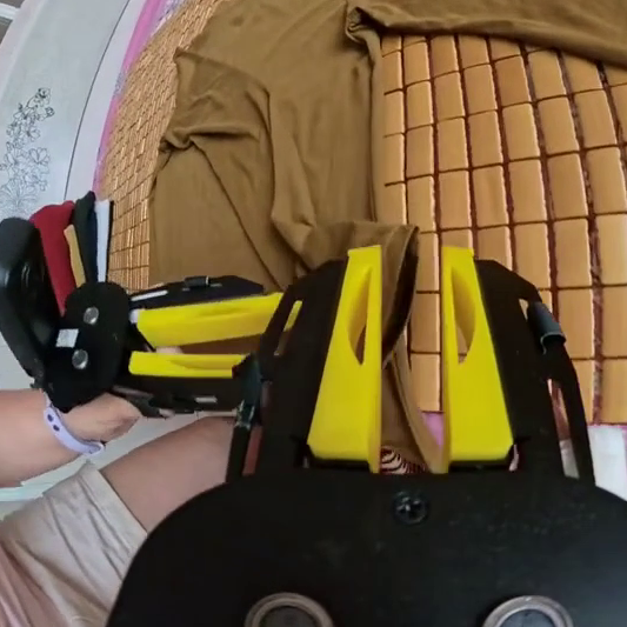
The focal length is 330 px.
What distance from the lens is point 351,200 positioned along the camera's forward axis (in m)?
0.222

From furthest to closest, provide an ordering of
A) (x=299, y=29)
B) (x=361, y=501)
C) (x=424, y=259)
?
(x=299, y=29), (x=424, y=259), (x=361, y=501)

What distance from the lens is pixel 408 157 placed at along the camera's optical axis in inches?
7.43

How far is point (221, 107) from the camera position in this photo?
1.098 ft

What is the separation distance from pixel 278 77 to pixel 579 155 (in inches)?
11.01

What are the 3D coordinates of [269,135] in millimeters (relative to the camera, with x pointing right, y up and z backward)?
(-47, 155, -273)

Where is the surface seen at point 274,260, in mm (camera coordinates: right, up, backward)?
(-33, 43, -274)

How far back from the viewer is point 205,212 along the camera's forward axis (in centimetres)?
35.4

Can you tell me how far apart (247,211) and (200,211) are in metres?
0.095

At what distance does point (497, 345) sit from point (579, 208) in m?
0.114

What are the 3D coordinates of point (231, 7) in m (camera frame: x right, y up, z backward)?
(-0.164, 0.439, -0.365)

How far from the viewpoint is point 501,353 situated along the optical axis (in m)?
0.070

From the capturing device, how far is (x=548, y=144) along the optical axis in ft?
0.413

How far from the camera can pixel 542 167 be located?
5.15 inches

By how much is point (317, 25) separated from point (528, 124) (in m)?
0.239

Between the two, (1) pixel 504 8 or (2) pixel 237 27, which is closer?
(1) pixel 504 8

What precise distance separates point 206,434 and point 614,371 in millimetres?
436

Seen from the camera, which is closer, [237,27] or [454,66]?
[454,66]

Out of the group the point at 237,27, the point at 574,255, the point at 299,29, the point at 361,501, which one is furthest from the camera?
the point at 237,27

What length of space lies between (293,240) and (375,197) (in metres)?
0.076

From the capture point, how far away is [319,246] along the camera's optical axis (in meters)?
0.234

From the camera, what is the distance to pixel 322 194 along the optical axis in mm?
238
